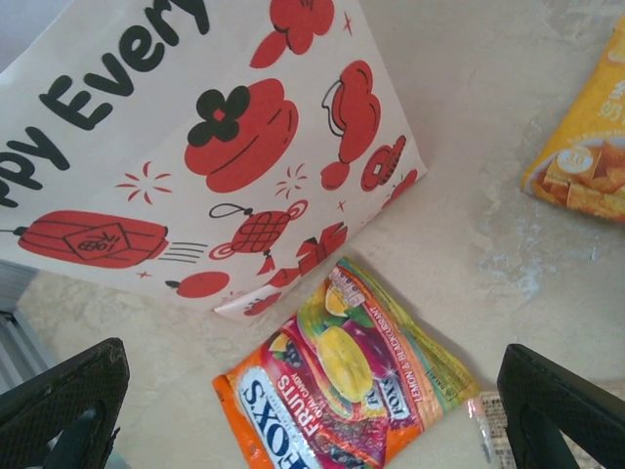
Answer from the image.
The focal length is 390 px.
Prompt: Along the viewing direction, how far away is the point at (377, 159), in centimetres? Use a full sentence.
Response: The camera is separated from the point at (377, 159) by 25.8 cm.

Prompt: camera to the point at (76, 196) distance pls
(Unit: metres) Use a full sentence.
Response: Measured from the camera, the point at (76, 196) is 0.149 m away.

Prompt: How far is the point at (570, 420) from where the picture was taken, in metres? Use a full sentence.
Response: From where the picture was taken, the point at (570, 420) is about 0.068 m away.

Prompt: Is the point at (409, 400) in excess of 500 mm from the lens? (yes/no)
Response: No.

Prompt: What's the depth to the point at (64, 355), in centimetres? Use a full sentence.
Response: The point at (64, 355) has a depth from the camera of 44.2 cm.

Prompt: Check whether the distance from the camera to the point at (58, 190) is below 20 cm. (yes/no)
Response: Yes.

